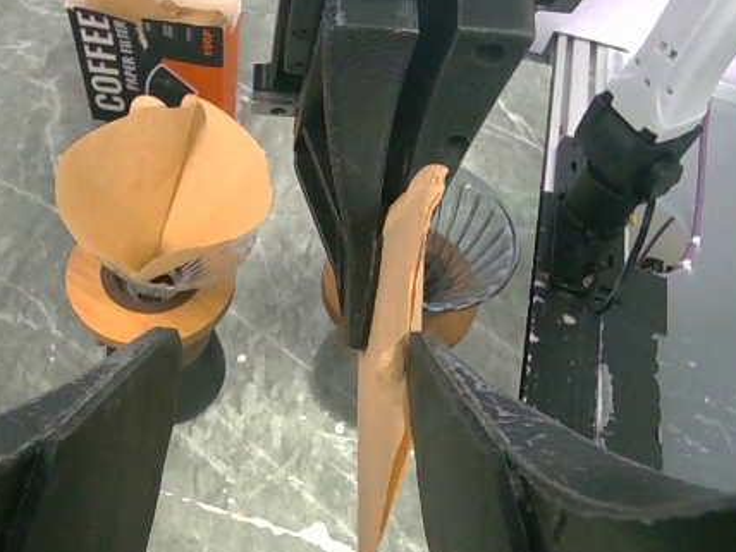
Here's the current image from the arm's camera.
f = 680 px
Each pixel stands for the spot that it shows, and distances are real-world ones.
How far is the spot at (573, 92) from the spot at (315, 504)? 55.7 centimeters
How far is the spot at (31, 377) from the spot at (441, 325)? 31.2 centimeters
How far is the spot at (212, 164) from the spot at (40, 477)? 29.6 centimeters
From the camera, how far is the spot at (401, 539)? 47.8 centimeters
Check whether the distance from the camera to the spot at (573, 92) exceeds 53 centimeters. yes
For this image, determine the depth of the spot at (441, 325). 40.3 centimeters
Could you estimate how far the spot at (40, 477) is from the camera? 8.6 centimeters
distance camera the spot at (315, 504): 48.0 centimeters
